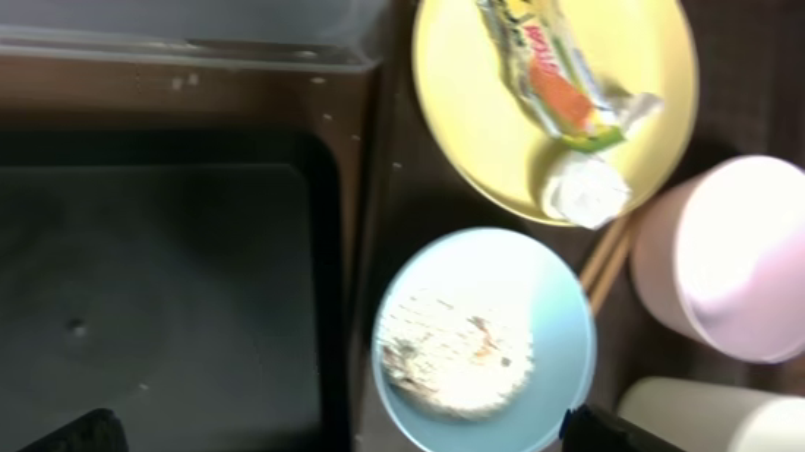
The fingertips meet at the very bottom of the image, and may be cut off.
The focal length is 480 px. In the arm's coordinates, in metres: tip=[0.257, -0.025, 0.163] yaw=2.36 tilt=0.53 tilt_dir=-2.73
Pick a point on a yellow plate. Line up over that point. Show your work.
Yellow plate: pixel (631, 31)
Where the gripper would land: (272, 333)
Error right in the image ≈ 0.221 m
Error up in the image ≈ 0.191 m
Image right, in the arm's axes = (cos(yaw), sin(yaw)) = (cos(2.36), sin(2.36)) = (-0.710, 0.704)
Image up, in the arm's axes = (-sin(yaw), cos(yaw)) = (-0.704, -0.710)
Move = error right * image right + error up * image up = 0.221 * (-0.710, 0.704) + 0.191 * (-0.704, -0.710) = (-0.291, 0.020) m
Target = tip + move = (0.257, -0.025) + (-0.291, 0.020) = (-0.034, -0.005) m
Distance to move = sqrt((-0.291)^2 + 0.020^2) = 0.292 m
Lined up before moving (within 0.02 m)? 0.292 >= 0.02, so no
